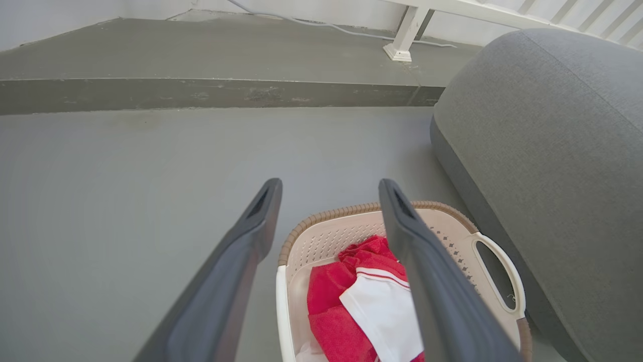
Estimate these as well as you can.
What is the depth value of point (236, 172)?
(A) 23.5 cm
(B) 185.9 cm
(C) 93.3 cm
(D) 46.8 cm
D
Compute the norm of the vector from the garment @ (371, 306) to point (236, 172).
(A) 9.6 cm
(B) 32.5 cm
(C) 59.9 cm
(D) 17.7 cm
B
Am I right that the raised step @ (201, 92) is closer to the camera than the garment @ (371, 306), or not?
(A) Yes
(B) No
B
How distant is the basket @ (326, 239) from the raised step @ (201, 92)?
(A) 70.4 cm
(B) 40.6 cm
B
